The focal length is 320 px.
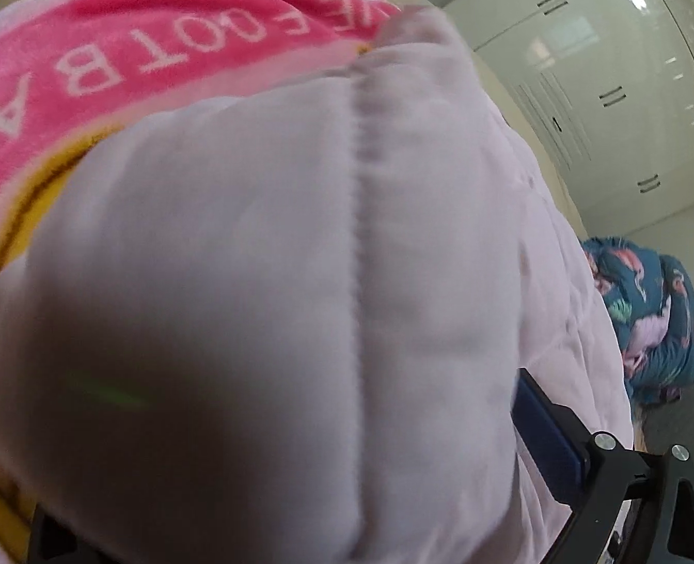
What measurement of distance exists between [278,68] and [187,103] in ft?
0.258

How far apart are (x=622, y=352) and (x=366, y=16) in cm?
101.4

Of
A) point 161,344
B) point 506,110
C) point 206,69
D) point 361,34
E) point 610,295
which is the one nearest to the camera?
point 161,344

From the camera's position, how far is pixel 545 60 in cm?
149.9

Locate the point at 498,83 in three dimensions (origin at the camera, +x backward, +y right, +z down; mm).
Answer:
(-1011, 602, -821)

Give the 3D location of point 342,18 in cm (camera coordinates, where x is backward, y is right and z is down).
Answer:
(-23.0, -1.0, -25.6)

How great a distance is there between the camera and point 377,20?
25.0 centimetres

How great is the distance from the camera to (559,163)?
1974mm

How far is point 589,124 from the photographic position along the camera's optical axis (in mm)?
1634

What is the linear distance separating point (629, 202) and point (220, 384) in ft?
9.927

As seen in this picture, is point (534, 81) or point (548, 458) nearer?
point (548, 458)

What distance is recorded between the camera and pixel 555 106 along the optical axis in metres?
1.697

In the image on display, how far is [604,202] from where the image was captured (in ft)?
6.394

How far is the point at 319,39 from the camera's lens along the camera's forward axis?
210mm

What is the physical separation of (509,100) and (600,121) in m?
1.407

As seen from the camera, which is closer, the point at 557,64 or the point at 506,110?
the point at 506,110

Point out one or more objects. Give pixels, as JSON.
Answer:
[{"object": "pale pink quilted padded garment", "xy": [279, 277]}]

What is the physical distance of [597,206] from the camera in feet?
6.597
